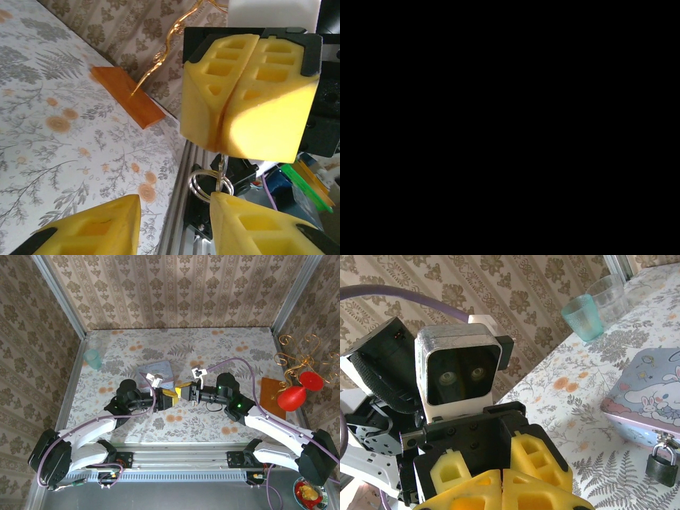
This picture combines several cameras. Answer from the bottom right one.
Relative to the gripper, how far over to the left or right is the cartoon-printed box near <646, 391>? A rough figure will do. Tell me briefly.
Roughly 20 cm right for the cartoon-printed box near <646, 391>.

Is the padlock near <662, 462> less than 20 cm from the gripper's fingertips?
no

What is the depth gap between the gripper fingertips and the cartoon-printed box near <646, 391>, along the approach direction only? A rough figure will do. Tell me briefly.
20 cm along the approach axis.

